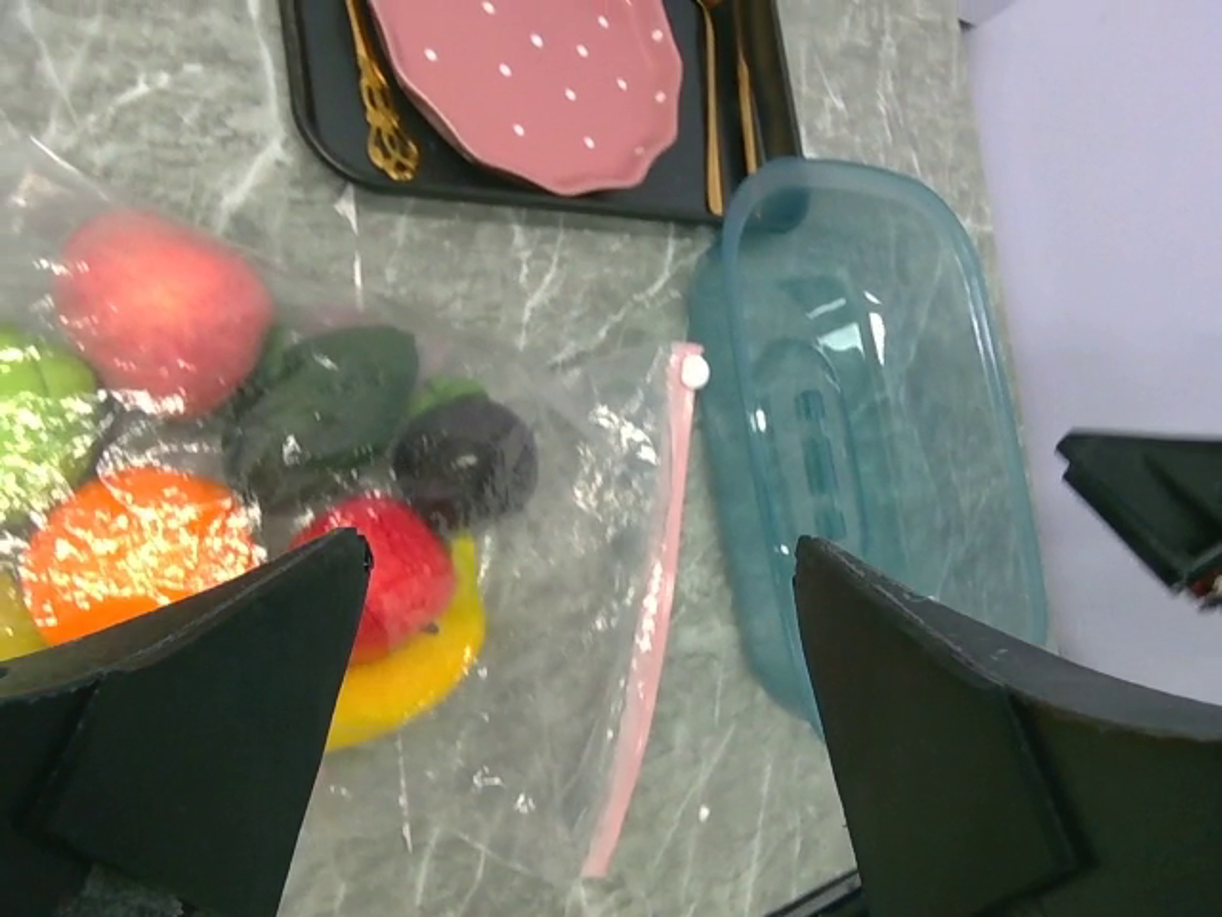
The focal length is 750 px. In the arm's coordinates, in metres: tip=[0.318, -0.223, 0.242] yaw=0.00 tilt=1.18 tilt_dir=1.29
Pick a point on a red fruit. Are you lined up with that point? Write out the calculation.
Red fruit: pixel (409, 593)
Where the gripper would land if lowered straight down: (314, 587)
Offset right in the image ≈ 0.025 m
Offset up in the image ≈ -0.002 m
Image right, in the arm's axes = (cos(yaw), sin(yaw)) = (cos(0.00), sin(0.00)) = (1.000, 0.000)
Image up, in the arm's axes = (-sin(yaw), cos(yaw)) = (0.000, 1.000)
Move = offset right × image right + offset up × image up = 0.025 × (1.000, 0.000) + (-0.002) × (0.000, 1.000) = (0.025, -0.002) m
Goal = tip + move = (0.318, -0.223) + (0.025, -0.002) = (0.343, -0.225) m
Distance to move = √(0.025² + (-0.002)²) = 0.025 m
Lined up (within 0.02 m)? 0.025 ≥ 0.02, so no
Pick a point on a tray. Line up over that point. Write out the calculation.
Tray: pixel (329, 113)
Where the gripper would land if lowered straight down: (314, 587)
Offset right in the image ≈ -0.018 m
Offset up in the image ≈ 0.229 m
Image right, in the arm's axes = (cos(yaw), sin(yaw)) = (cos(0.00), sin(0.00)) = (1.000, 0.000)
Image up, in the arm's axes = (-sin(yaw), cos(yaw)) = (0.000, 1.000)
Move = offset right × image right + offset up × image up = -0.018 × (1.000, 0.000) + 0.229 × (0.000, 1.000) = (-0.018, 0.229) m
Goal = tip + move = (0.318, -0.223) + (-0.018, 0.229) = (0.300, 0.006) m
Distance to move = √((-0.018)² + 0.229²) = 0.230 m
Already lined up (within 0.02 m)? 0.230 ≥ 0.02, so no
